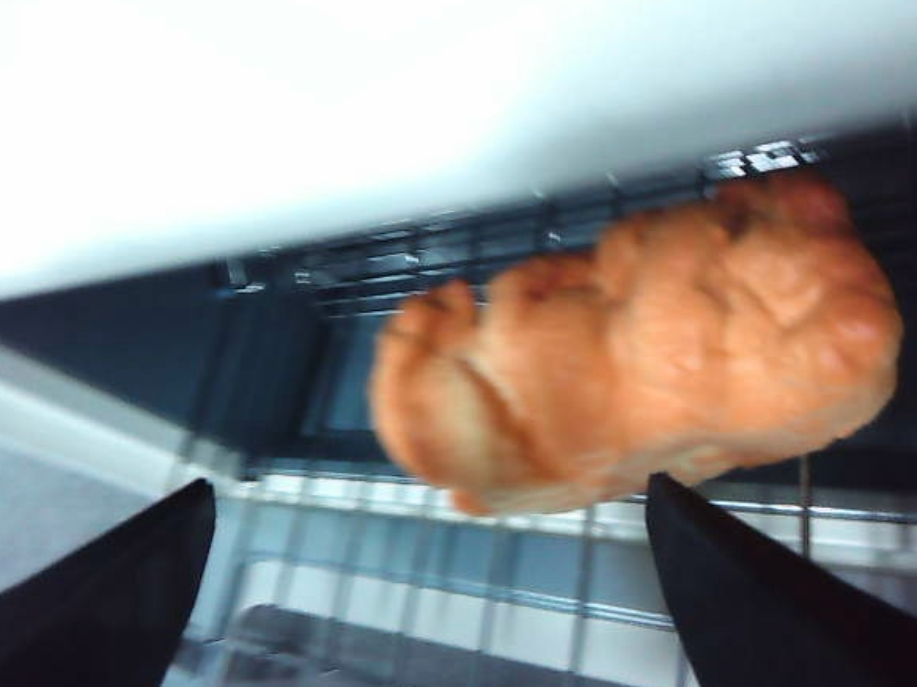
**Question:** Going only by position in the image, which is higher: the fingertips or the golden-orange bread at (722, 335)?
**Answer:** The golden-orange bread at (722, 335) is higher in the image.

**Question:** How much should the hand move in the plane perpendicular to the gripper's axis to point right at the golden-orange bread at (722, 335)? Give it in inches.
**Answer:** Go 2.0 in right and 1.0 in up.

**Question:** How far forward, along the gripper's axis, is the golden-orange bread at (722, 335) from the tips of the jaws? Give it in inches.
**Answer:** About 0.5 in, forward only.

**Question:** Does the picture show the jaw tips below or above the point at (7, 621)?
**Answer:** The jaw tips appear above the point at (7, 621) in the picture.

